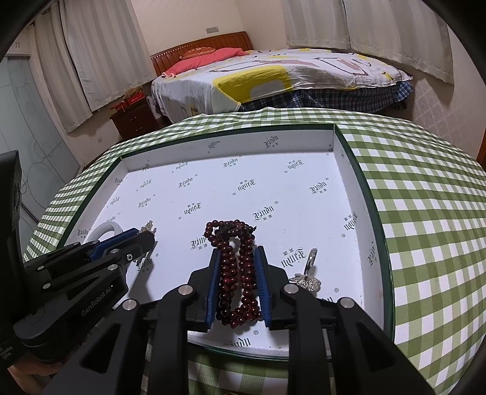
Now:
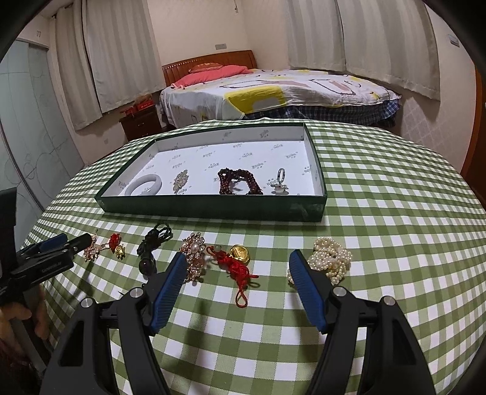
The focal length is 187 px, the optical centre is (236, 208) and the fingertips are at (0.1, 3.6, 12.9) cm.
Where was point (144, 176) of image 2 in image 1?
[103, 224]
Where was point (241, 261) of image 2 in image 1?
out of view
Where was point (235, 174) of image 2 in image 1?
[230, 231]
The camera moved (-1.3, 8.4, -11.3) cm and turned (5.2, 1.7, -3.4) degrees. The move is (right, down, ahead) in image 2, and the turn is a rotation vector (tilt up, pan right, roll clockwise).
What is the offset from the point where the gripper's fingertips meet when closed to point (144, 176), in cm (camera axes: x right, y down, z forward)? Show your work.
Same point in image 1: (103, 224)
Lens distortion: too large to triangulate
Depth by eye ≈ 30.1 cm
Right of the camera ≈ -16.5 cm
Down from the camera ≈ -5.7 cm
Offset = (right, down, depth) - fingertips = (-16.5, -5.7, 30.1) - (0.1, 3.6, 12.9) = (-16.6, -9.3, 17.2) cm
Would closing now pinch that exact spot? no
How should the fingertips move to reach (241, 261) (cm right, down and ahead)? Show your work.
Same point in image 1: out of view, so can't triangulate
Depth by eye ≈ 15.6 cm
Right of the camera ≈ 0.4 cm
Down from the camera ≈ 4.6 cm
Offset = (right, down, depth) - fingertips = (0.4, 4.6, 15.6) - (0.1, 3.6, 12.9) = (0.3, 1.0, 2.7) cm
Would closing now pinch that exact spot? no
